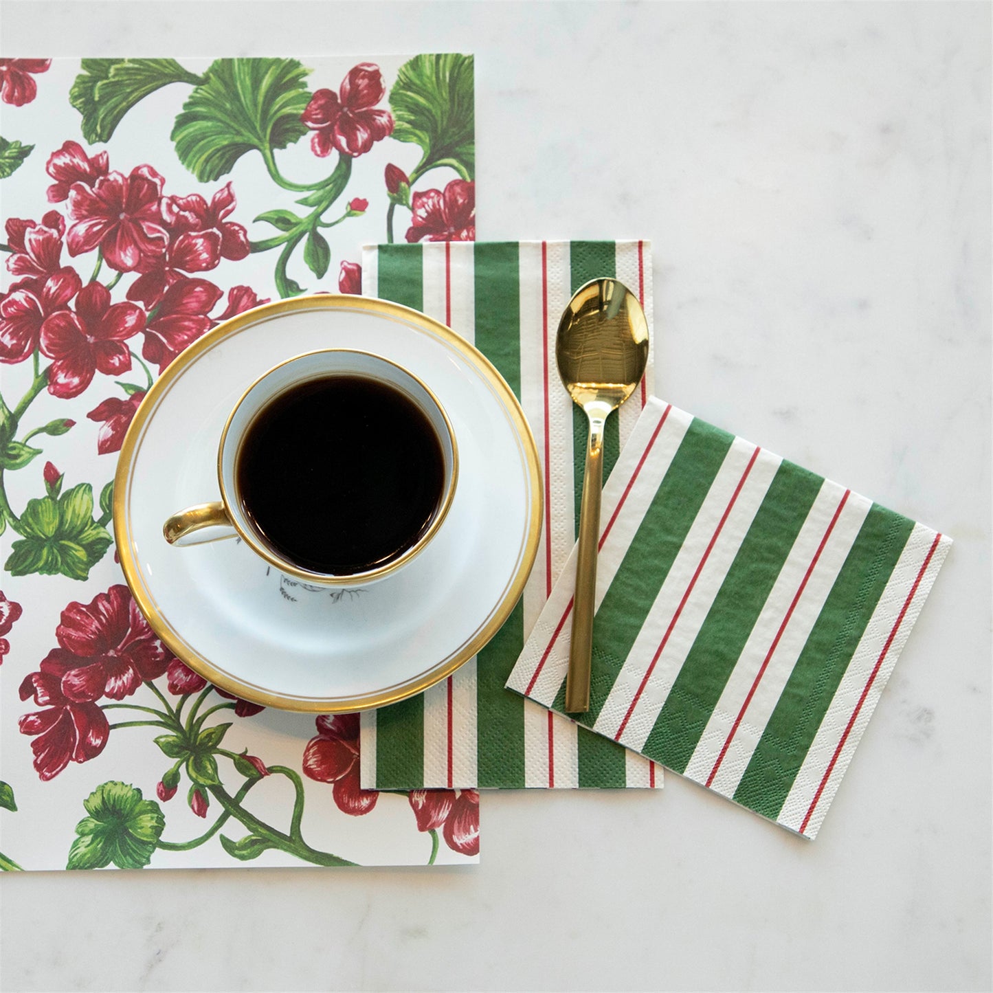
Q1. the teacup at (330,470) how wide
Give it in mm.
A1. Approx. 83 mm

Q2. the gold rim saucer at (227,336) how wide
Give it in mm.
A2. Approx. 158 mm

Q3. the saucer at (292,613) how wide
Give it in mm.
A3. Approx. 157 mm

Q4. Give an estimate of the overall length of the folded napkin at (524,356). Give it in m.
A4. Approx. 0.217 m

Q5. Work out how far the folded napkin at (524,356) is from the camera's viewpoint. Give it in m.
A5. Approx. 0.531 m

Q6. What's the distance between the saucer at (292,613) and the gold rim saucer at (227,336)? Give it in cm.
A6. Approx. 10.6 cm

